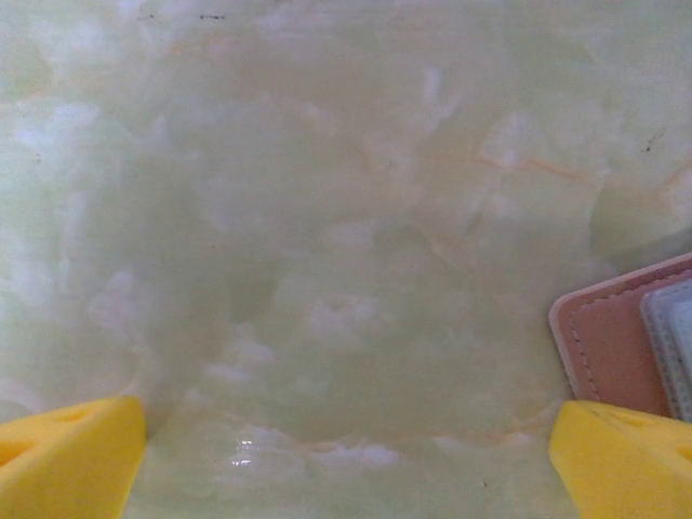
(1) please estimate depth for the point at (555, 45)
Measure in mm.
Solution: 89 millimeters, roughly.
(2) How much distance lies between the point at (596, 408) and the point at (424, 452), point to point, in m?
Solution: It comes to 0.036 meters.
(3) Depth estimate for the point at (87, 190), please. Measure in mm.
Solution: Maybe 94 millimeters.
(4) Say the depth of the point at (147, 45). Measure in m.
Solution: Roughly 0.092 meters from the viewpoint.
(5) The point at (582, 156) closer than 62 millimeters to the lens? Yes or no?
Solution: no
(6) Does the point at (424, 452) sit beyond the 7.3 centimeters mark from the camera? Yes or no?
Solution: yes
